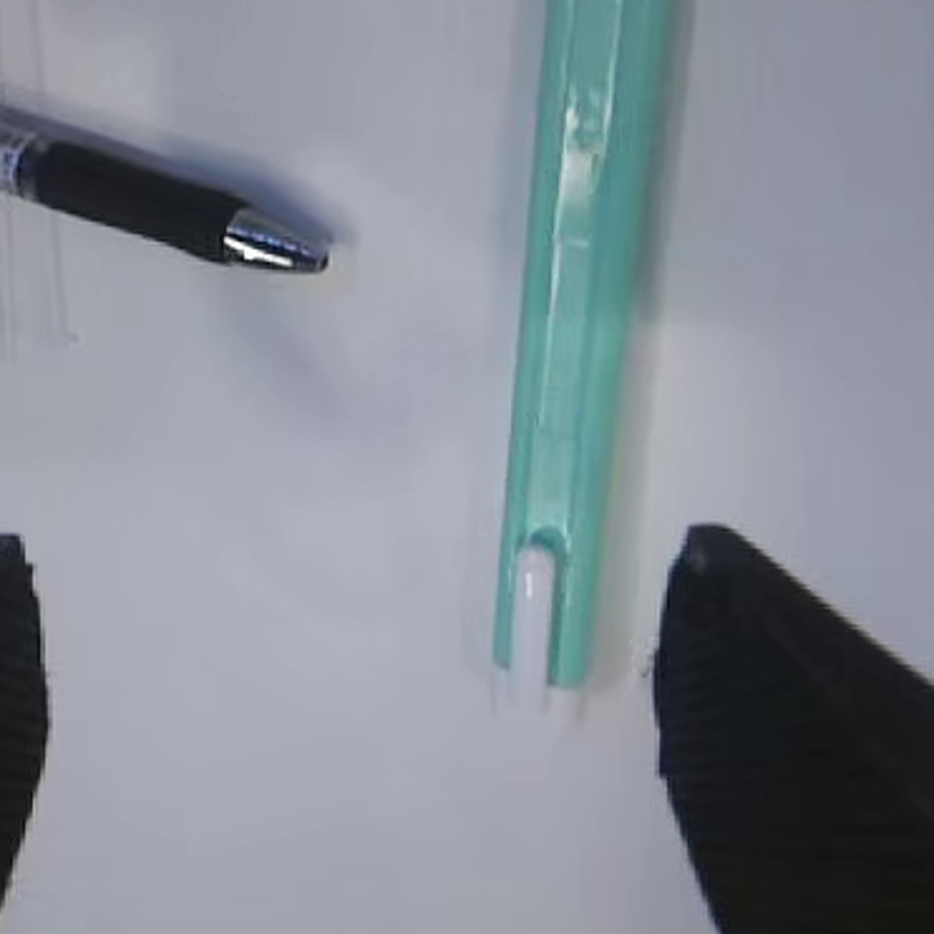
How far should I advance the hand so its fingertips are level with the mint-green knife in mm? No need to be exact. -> 59 mm
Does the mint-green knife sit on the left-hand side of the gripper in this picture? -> nope
